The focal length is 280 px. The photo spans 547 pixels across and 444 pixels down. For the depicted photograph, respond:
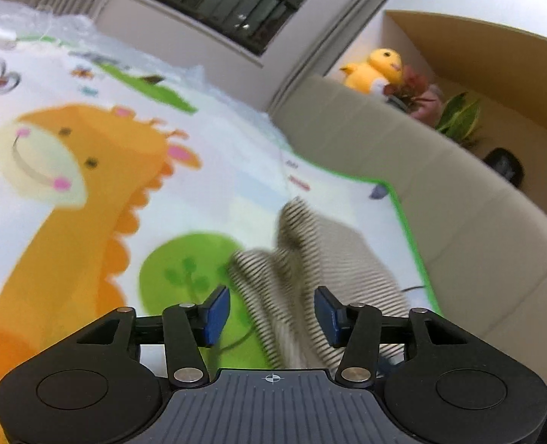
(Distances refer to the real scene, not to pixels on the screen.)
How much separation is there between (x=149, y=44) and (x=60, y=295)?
6.887 ft

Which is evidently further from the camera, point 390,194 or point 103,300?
point 390,194

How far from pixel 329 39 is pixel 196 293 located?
211.1 cm

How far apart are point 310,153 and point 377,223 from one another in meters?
0.463

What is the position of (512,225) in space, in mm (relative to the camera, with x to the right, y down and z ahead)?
(446, 6, 388)

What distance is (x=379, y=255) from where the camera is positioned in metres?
0.544

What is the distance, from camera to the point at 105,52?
23.14 inches

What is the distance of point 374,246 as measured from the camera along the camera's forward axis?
1.835 ft

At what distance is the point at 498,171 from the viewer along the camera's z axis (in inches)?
32.40

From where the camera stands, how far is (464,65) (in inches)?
38.93

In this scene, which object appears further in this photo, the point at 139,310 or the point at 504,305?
the point at 504,305

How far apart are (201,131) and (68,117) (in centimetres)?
26.9

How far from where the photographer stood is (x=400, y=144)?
67.8 centimetres

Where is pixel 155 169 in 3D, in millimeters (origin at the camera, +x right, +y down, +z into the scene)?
(-135, -61, 304)

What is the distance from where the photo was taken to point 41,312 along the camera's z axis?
11.1cm

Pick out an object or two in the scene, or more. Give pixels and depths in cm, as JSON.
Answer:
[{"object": "play mat", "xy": [81, 170], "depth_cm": 22.0}, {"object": "beige sofa", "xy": [441, 185], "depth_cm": 54.3}]

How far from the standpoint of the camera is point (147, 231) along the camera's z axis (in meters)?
0.225

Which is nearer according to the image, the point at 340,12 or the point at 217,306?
the point at 217,306
